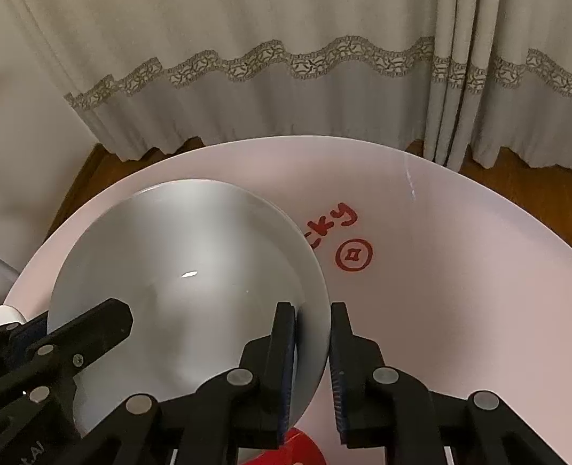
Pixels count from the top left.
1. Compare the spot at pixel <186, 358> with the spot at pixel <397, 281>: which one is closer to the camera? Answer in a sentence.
The closer one is the spot at pixel <186, 358>.
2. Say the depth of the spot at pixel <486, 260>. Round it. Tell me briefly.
Maybe 17 centimetres.
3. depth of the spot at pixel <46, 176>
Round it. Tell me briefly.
Approximately 122 centimetres.
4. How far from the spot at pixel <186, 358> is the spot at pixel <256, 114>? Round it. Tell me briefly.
Somewhere around 96 centimetres.
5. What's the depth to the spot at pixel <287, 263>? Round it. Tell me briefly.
About 13 centimetres.
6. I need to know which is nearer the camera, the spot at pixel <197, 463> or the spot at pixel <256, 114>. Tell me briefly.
Going with the spot at pixel <197, 463>.
